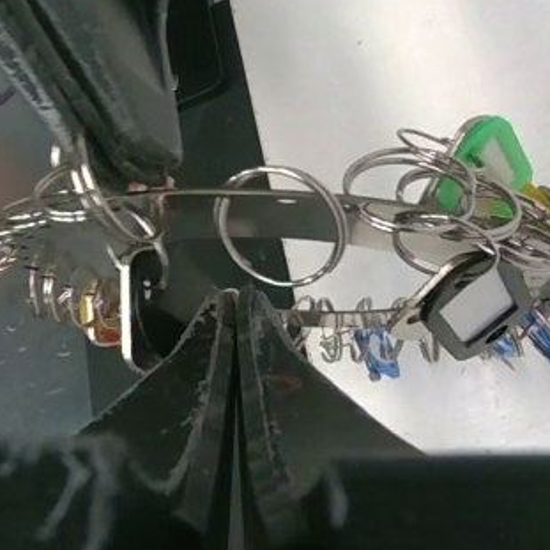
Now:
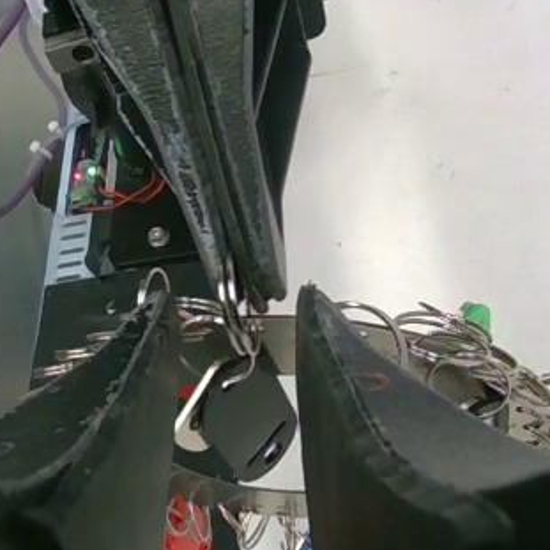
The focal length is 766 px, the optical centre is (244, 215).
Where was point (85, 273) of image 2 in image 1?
hidden
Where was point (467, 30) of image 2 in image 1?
out of view
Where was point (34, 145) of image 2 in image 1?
hidden
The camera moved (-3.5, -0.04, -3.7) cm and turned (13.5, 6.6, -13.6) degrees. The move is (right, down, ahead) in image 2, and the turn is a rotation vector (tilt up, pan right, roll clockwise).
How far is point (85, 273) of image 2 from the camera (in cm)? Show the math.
Match in image 1: hidden, so can't triangulate
Depth by eye ≈ 50.1 cm
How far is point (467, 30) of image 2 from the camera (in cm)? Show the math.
Match in image 1: out of view, so can't triangulate
Depth by eye ≈ 56.0 cm
